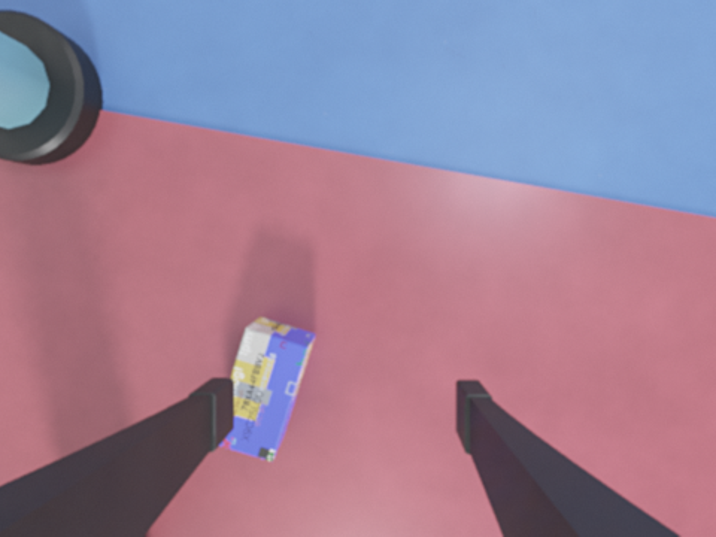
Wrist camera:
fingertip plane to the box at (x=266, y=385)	9.6 cm
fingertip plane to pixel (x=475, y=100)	12.9 cm
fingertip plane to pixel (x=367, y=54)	12.6 cm
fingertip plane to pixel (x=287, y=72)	12.5 cm
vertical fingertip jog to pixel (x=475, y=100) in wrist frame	up by 16.0 cm
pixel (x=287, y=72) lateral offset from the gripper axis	left by 4.8 cm
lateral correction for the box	left by 5.6 cm
